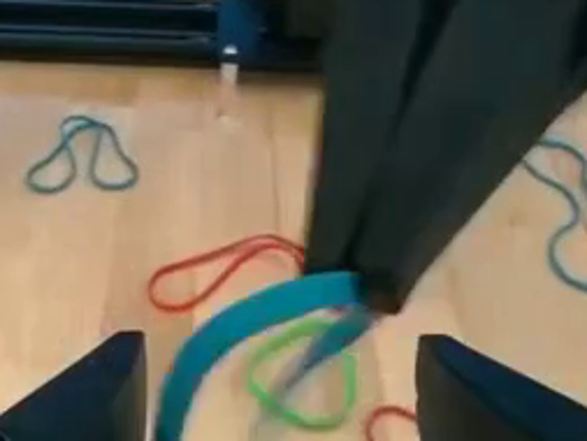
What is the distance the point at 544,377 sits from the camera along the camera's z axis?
385 mm

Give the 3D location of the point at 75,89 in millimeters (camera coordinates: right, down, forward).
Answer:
(-157, -94, 529)

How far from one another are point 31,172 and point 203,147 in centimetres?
11.2

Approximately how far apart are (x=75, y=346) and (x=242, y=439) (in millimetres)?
97

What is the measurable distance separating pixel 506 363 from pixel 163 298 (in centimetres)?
17.9

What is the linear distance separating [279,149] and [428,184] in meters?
0.420

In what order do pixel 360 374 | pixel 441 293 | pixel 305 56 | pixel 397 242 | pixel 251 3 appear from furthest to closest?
1. pixel 251 3
2. pixel 305 56
3. pixel 441 293
4. pixel 360 374
5. pixel 397 242

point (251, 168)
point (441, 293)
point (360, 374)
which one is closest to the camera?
point (360, 374)

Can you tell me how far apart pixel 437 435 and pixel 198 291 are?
0.305 meters

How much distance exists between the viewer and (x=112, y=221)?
43.3 centimetres

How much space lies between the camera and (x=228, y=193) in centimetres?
46.4

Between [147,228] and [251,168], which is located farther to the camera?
[251,168]

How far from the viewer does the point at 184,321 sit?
384 millimetres

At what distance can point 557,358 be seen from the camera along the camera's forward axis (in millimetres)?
394

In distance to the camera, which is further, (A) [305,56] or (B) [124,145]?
(A) [305,56]

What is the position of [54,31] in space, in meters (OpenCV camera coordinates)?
(-0.183, -0.145, 0.563)

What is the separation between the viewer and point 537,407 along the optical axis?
83 millimetres

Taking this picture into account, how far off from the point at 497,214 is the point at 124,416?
0.423m

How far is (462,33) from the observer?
0.086 m

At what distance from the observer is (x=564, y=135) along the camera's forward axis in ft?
1.784

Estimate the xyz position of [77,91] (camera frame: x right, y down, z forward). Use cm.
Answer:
(-15.6, -9.2, 53.0)

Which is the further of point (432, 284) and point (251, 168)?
point (251, 168)

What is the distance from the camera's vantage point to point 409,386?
0.370m
